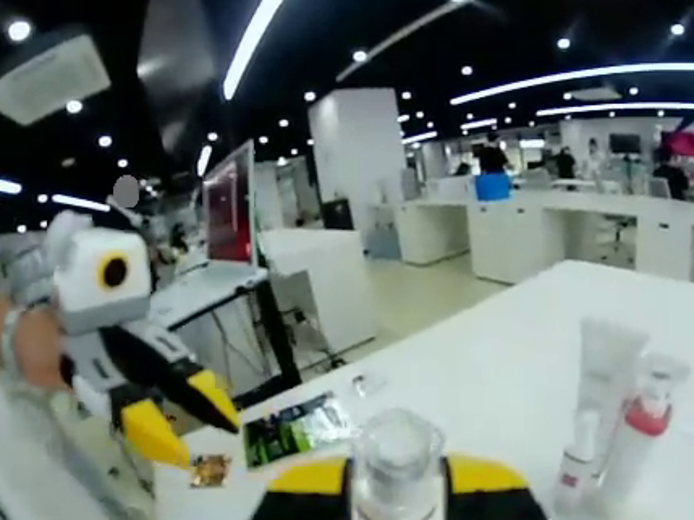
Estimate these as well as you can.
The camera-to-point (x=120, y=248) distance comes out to 0.6 feet.
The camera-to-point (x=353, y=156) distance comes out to 14.9 feet.
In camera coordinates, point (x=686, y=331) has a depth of 1.2 feet.
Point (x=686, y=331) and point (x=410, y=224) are 11.2 feet apart.
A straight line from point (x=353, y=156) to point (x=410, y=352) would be 14.0 feet long.
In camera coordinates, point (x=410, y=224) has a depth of 12.3 feet.
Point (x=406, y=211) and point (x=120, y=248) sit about 12.0 feet from each other.
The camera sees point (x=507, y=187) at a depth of 9.1 feet.
